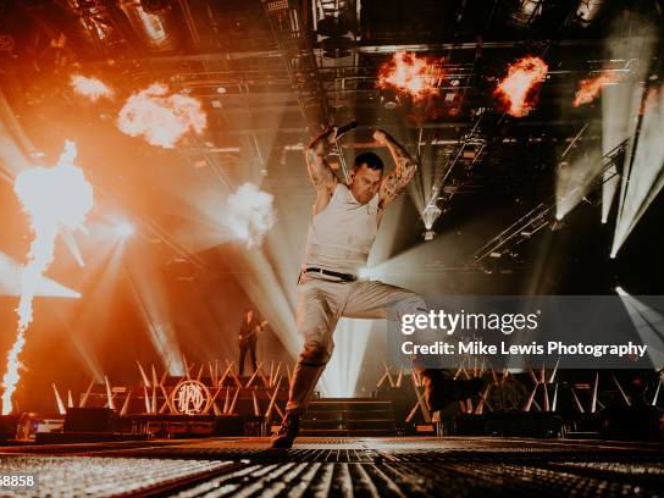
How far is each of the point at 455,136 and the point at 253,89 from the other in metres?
5.32

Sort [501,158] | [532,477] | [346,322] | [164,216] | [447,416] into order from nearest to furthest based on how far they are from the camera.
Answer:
[532,477] → [447,416] → [501,158] → [164,216] → [346,322]

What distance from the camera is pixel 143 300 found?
17846 mm

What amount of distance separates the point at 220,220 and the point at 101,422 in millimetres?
11046

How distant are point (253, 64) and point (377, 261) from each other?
10.6m

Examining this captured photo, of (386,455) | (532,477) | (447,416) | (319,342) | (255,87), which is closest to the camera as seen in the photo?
(532,477)

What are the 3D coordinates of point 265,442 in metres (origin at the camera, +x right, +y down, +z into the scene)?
(-0.56, 1.61, 3.62)

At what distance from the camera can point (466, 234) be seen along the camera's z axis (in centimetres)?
1604

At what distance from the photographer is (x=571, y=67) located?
8970 millimetres

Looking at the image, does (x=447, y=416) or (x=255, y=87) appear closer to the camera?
(x=447, y=416)

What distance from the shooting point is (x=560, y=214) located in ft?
41.7

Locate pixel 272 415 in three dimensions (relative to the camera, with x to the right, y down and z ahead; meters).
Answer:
(-1.32, 3.69, 9.63)

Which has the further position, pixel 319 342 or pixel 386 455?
pixel 319 342

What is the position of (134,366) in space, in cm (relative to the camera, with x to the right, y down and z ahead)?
(-799, 477, 1745)

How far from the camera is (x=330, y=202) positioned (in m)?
3.30

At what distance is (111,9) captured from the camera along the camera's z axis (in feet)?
23.8

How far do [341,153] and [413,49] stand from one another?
10.4ft

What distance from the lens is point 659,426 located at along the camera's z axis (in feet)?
15.0

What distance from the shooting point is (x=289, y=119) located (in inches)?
442

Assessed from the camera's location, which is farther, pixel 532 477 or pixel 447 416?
pixel 447 416

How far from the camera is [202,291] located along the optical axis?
19.0 m

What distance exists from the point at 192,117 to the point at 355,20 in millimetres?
4792

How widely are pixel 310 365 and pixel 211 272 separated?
54.7 feet
